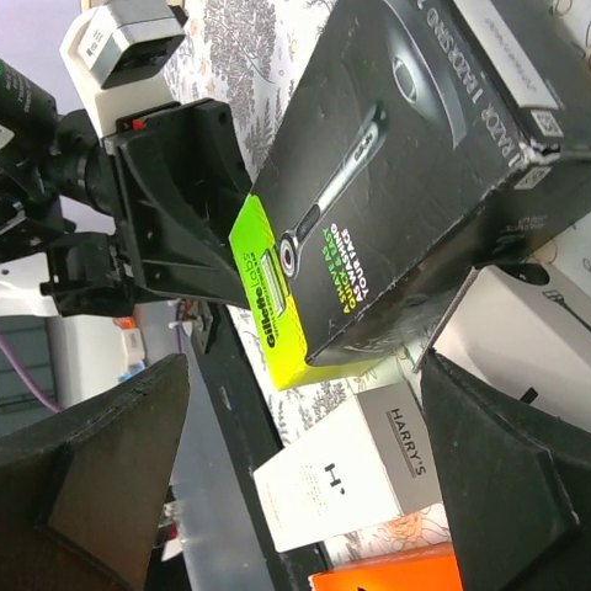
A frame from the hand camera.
**Question:** What's the sideways direction that gets the gripper clear of the orange box at <422, 569>?
**Answer:** Left

**Question:** Which horizontal direction in the frame should the gripper slide to get away from the black box at <450, 134>?
**Answer:** Left

**Question:** To put the white box at <360, 470> where the black box at <450, 134> is, should it go right or left in the photo?
**Answer:** Right

**Question:** The orange box at <422, 569> won't move. To reach it, does the black box at <450, 134> go up or down in the image?
**Answer:** Down

**Question:** Is the black box at <450, 134> closer to the camera than the orange box at <422, 569>? Answer closer if so, farther if not.
**Answer:** Closer

**Question:** In the image, to move the white box at <360, 470> to the black box at <450, 134>, is the direction down or up?
**Answer:** Up

**Question:** Would getting the white box at <360, 470> to the black box at <450, 134> involve moving it closer to the camera or farther from the camera?
**Answer:** Closer

